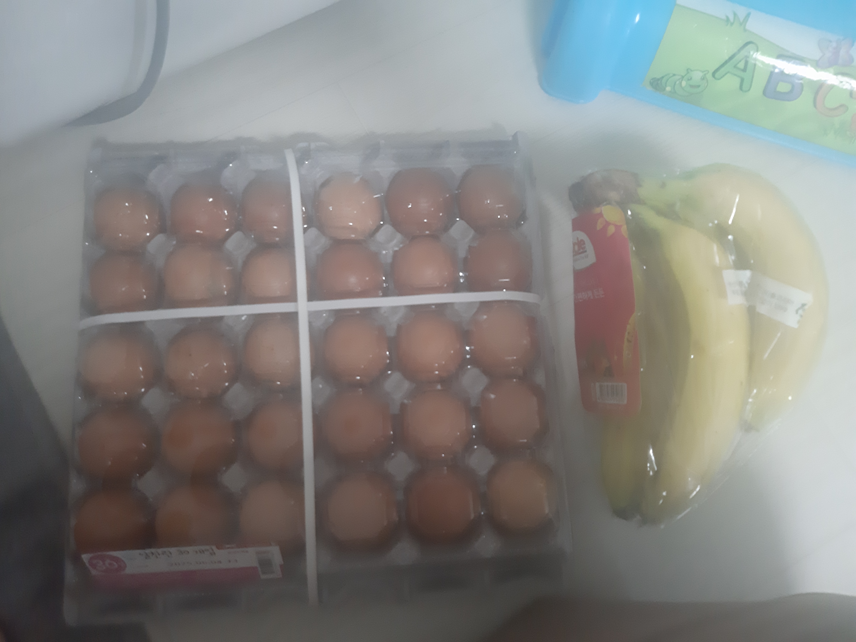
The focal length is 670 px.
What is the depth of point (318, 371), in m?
0.383
